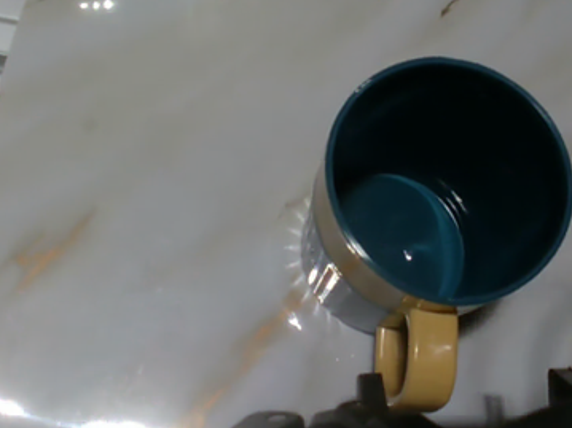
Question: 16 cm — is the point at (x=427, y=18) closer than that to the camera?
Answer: no

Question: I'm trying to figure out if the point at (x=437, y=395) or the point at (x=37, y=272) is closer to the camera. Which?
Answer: point at (x=437, y=395)

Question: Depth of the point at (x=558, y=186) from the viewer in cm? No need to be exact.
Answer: 23

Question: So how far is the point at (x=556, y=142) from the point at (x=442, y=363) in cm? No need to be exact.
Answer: 8

